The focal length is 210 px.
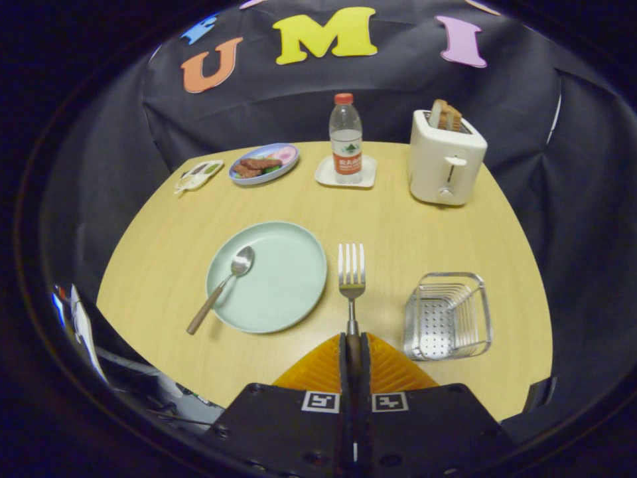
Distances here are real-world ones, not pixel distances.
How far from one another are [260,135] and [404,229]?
0.735 metres

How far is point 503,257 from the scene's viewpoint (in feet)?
0.892

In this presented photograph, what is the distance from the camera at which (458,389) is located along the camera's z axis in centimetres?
5.0

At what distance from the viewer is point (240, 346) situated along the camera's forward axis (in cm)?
26.5

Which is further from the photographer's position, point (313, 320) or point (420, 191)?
point (420, 191)

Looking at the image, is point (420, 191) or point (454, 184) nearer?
point (454, 184)

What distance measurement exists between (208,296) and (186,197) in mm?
462

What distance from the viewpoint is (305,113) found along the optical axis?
2.154 ft

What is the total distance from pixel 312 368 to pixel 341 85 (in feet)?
2.673

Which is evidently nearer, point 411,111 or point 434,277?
point 434,277

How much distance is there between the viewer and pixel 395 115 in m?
0.587

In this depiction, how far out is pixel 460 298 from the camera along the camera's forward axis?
0.793 feet

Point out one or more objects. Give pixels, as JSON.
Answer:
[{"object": "wire holder", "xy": [450, 315]}]

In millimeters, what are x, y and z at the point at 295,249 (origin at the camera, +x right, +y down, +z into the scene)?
(-40, 20, 365)

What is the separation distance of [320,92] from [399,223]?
2.019ft

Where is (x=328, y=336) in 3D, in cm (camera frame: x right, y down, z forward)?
(0.8, 14.9, 26.0)

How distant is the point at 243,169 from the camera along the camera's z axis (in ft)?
1.812

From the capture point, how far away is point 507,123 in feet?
1.371
